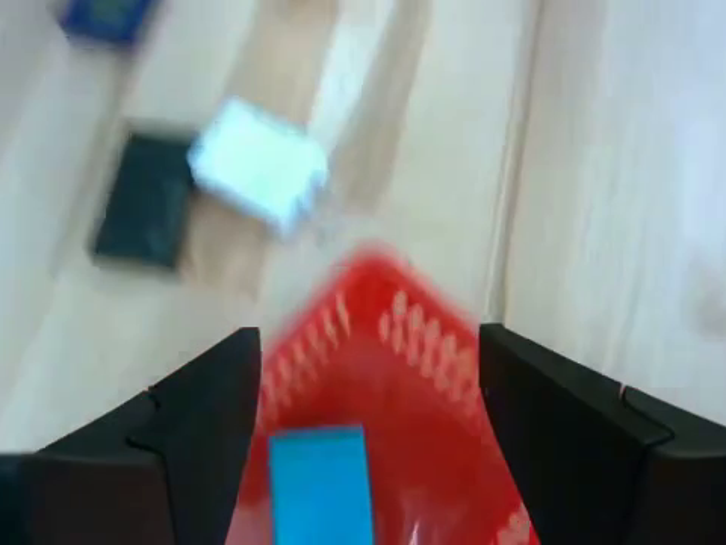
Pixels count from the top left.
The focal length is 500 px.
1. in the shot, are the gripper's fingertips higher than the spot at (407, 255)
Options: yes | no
no
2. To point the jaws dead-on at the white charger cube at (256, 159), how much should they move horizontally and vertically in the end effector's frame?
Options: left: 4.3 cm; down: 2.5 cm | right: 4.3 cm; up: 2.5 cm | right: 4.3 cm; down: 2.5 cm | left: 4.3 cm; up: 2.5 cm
left: 4.3 cm; up: 2.5 cm
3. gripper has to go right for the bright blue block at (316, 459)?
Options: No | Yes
No
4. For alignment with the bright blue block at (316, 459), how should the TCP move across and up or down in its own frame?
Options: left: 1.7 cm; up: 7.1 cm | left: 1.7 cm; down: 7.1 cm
left: 1.7 cm; down: 7.1 cm
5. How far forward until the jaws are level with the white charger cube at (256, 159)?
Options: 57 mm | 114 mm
114 mm
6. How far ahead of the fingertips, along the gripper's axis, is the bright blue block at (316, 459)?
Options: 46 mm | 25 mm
46 mm
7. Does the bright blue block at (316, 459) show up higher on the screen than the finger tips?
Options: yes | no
no
